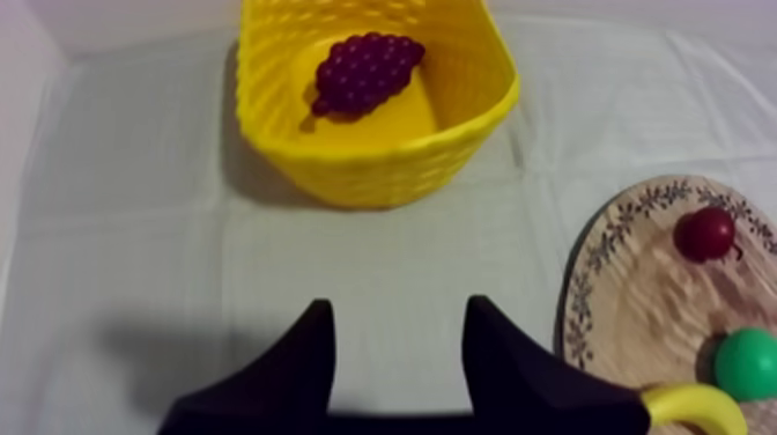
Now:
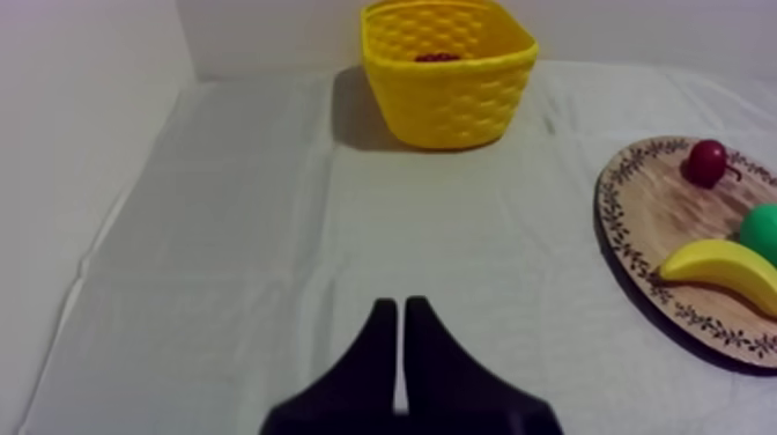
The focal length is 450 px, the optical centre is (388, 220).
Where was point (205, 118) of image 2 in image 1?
[77, 133]
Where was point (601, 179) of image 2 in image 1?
[574, 265]
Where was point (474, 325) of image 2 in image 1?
out of view
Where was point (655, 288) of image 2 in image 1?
out of view
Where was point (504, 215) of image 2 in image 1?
[443, 330]
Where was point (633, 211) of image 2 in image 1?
[604, 314]
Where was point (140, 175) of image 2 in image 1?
[17, 238]
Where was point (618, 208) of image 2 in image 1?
[586, 318]
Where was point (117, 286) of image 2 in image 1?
[32, 414]
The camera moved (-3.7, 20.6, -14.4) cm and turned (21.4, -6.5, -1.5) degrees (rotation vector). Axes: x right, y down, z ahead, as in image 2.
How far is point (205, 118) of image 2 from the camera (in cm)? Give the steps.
Same point in image 1: (77, 133)
Lens distortion: too large to triangulate
Depth ≈ 60.2 cm
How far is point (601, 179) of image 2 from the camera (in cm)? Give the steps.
Same point in image 1: (574, 265)
Lens distortion: too large to triangulate
Depth ≈ 43.4 cm
